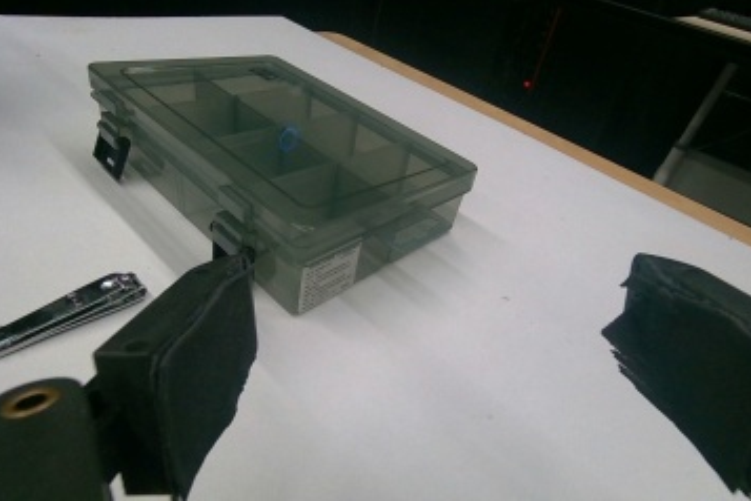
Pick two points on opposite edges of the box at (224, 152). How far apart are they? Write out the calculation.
Physical size ~ 21.2 cm
Opposite edges: (91, 80), (407, 251)
Apparent size = sqrt((407 - 91)**2 + (251 - 80)**2) = 359 px
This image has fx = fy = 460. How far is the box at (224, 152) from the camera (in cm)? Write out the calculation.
Depth = focal length * physical size / apparent size = 460 * 21.2 / 359 = 27.2 cm
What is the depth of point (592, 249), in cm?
31.1
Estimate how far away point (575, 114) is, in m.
1.711
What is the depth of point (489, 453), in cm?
17.6
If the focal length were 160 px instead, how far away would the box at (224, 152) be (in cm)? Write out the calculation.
Depth = focal length * physical size / apparent size = 160 * 21.2 / 359 = 9.4 cm
